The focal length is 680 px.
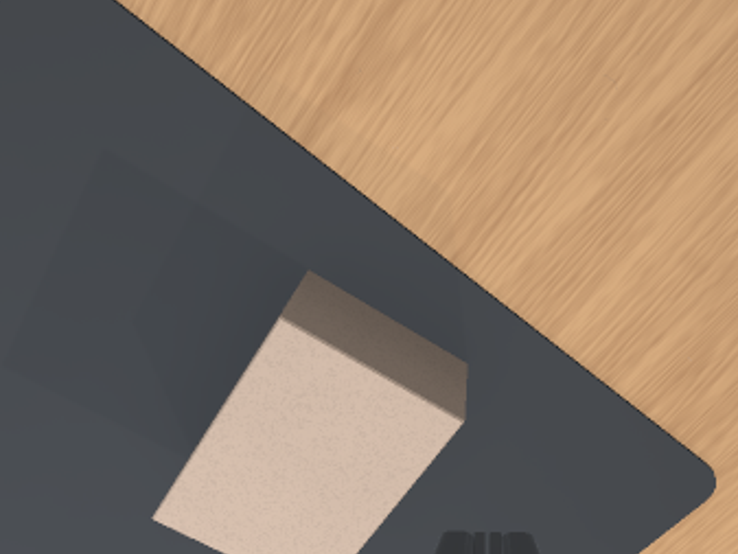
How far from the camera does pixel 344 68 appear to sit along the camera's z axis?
0.259m

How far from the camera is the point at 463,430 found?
12.38 inches

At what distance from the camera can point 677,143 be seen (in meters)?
0.247

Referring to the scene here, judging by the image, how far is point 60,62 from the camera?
274 millimetres

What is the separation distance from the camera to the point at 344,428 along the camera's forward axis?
0.270 meters

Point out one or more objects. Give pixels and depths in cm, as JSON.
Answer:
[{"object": "box", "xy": [318, 439], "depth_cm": 27.4}]
